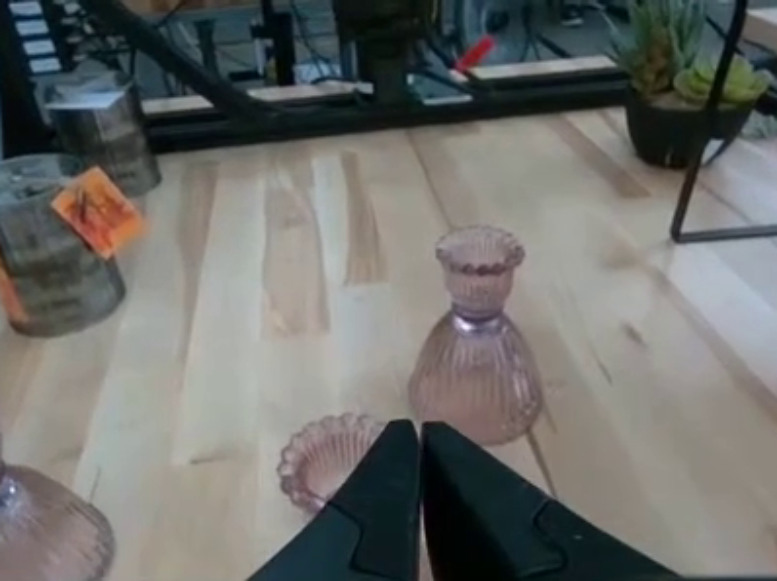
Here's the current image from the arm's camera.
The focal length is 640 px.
Determine the physical width of the orange tag @ (92, 205). Answer in mm.
45 millimeters

Distance of the orange tag @ (92, 205) from the lens in mm?
376 millimeters

